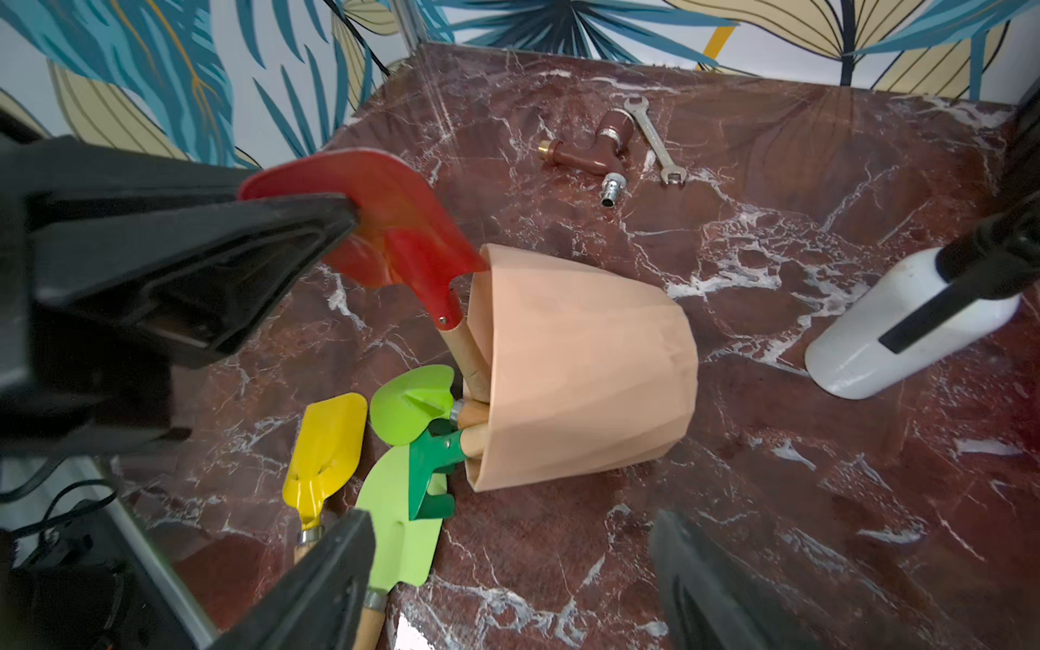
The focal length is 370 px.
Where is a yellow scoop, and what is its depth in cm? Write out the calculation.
Position in the image: (326, 452)
Edges: (293, 451), (355, 469)
Apparent size = sqrt((355 - 293)^2 + (469 - 451)^2) = 65 px
True size: about 5.6 cm
Distance = focal length * true size / apparent size = 370 * 5.6 / 65 = 31.9 cm
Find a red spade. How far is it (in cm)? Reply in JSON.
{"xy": [406, 247], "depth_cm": 15.8}
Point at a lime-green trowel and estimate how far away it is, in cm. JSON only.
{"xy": [406, 540], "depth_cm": 27.4}
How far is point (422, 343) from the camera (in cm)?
35.9
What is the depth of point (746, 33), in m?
0.441
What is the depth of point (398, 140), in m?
0.525
